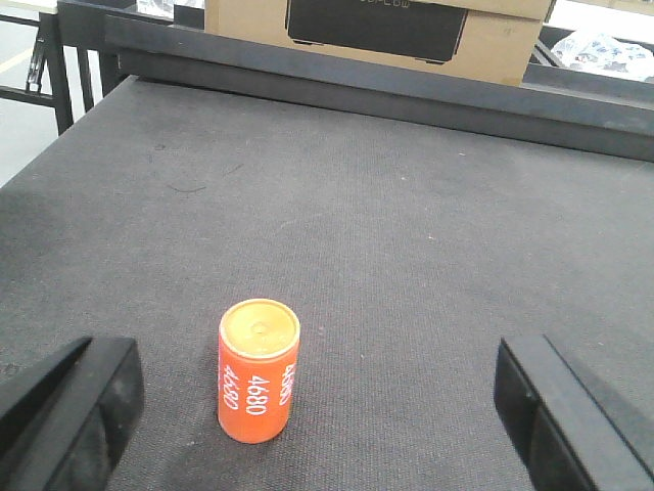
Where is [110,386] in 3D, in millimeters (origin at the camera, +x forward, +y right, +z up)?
(92, -37, -29)

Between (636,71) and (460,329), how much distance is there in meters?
1.271

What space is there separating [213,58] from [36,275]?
0.424 metres

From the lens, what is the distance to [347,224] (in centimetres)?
52.2

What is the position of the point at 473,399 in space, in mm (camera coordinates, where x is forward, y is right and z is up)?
(363, 113, -124)

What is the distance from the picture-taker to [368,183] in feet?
1.964

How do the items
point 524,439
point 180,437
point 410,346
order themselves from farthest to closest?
point 410,346, point 180,437, point 524,439

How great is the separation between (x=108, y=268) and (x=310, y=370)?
191 millimetres

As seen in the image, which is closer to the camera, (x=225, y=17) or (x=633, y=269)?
(x=633, y=269)

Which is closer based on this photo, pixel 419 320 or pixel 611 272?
pixel 419 320

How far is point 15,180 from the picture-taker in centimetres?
51.7

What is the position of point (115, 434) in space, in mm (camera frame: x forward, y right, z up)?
(93, -37, -38)

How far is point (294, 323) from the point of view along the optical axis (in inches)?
11.38

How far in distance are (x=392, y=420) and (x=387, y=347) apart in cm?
6.4

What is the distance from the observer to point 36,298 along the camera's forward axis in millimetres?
386

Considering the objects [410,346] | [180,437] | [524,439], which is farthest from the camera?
[410,346]

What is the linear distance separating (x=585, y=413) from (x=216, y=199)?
0.470 m

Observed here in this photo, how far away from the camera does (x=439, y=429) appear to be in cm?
33.8

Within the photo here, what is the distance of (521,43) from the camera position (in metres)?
0.723

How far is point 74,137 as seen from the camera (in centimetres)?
60.0

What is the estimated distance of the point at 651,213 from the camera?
645mm

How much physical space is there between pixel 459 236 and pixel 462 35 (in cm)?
34.0

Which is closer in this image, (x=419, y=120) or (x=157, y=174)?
(x=157, y=174)
